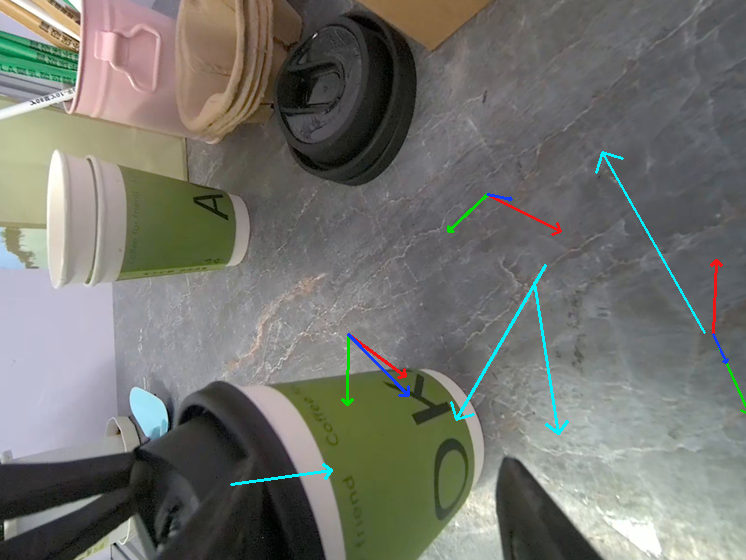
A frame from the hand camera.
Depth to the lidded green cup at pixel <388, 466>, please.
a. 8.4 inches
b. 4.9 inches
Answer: b
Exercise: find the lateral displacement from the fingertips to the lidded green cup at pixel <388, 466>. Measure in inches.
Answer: right by 0.2 inches
